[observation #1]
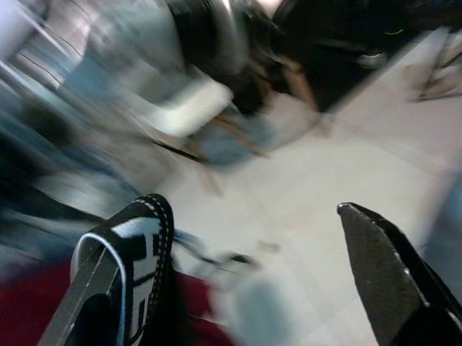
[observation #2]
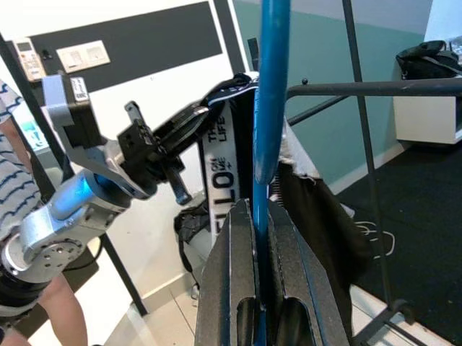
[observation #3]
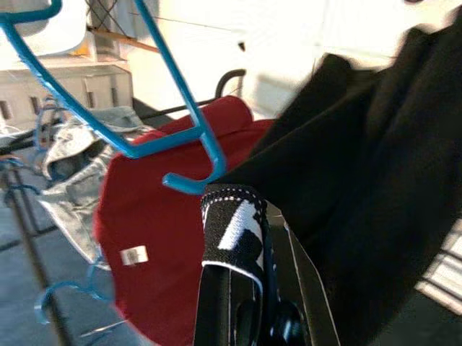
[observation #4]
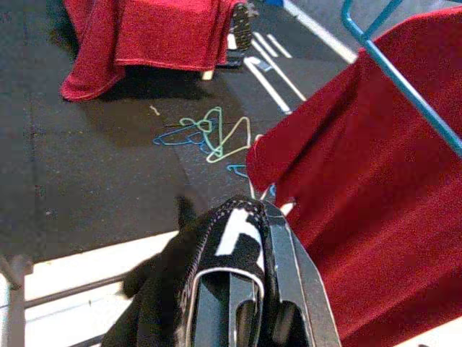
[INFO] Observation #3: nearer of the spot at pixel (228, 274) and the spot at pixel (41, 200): The spot at pixel (228, 274).
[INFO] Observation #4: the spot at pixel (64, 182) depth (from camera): 83.4 cm.
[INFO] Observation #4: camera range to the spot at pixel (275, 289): 6.5 cm.
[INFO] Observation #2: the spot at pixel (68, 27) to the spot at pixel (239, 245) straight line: 116.5 cm.
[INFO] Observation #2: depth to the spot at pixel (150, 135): 25.1 cm.
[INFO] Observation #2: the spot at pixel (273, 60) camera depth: 6.6 cm.
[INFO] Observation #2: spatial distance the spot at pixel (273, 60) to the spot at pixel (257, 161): 2.4 cm.
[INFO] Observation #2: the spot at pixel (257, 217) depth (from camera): 8.4 cm.
